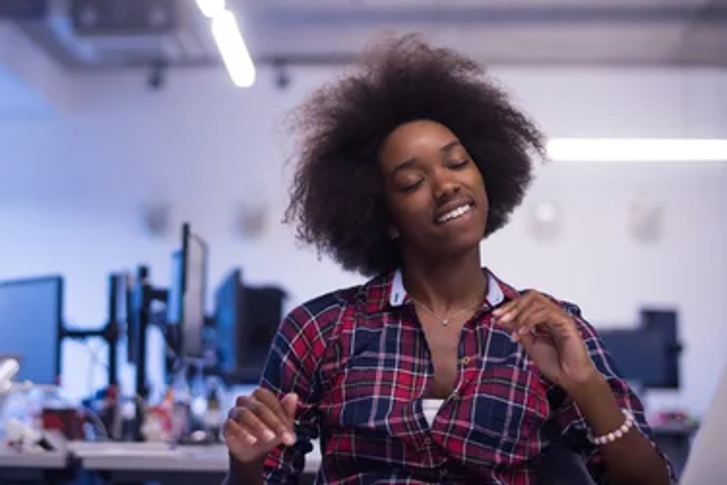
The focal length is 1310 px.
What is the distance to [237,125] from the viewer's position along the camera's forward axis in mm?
9839

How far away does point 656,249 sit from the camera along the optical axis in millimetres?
9634

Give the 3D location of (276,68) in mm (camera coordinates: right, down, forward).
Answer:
(-659, -1313, 9848)

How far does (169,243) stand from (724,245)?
4.04 metres

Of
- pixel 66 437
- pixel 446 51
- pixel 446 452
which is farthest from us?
pixel 66 437

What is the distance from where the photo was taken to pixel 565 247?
9672 millimetres

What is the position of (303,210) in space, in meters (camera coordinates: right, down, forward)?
(-0.13, -0.07, 2.74)

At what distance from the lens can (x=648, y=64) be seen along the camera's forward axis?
9.81 metres

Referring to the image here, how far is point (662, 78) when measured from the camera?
9.81 m

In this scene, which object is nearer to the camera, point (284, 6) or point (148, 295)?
point (148, 295)

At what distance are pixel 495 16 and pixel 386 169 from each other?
20.9 ft

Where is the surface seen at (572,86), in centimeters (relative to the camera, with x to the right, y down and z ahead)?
(155, -116, 979)

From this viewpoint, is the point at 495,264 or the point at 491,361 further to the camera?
the point at 495,264

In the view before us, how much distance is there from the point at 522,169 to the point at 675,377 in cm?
537

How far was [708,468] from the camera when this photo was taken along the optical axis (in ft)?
4.43

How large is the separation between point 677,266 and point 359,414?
7.81 m

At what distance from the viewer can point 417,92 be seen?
2676mm

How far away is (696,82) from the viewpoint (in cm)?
980

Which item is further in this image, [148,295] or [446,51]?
[148,295]

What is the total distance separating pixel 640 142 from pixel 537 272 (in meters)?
1.21

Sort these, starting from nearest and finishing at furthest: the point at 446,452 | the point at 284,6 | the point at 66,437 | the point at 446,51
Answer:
the point at 446,452, the point at 446,51, the point at 66,437, the point at 284,6

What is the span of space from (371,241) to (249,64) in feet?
19.5

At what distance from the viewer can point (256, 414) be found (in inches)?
73.8
